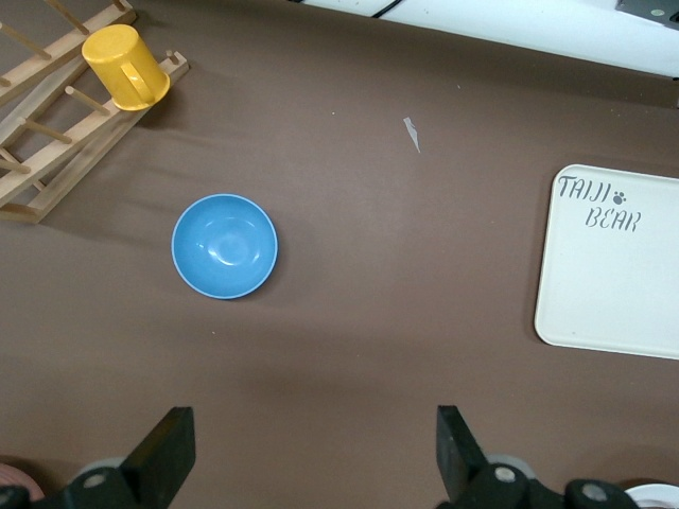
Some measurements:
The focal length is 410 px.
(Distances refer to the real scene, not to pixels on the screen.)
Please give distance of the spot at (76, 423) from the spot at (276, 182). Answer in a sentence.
The distance of the spot at (76, 423) from the spot at (276, 182) is about 44 cm.
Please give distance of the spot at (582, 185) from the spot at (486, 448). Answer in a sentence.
The distance of the spot at (582, 185) from the spot at (486, 448) is about 41 cm.
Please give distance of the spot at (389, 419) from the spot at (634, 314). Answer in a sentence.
The distance of the spot at (389, 419) from the spot at (634, 314) is about 40 cm.
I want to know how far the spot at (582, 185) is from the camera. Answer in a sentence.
The z-distance from the camera to the spot at (582, 185) is 60 cm.
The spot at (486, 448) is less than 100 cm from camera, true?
yes
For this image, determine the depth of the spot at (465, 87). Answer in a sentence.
From where the picture was taken, the spot at (465, 87) is about 59 cm away.
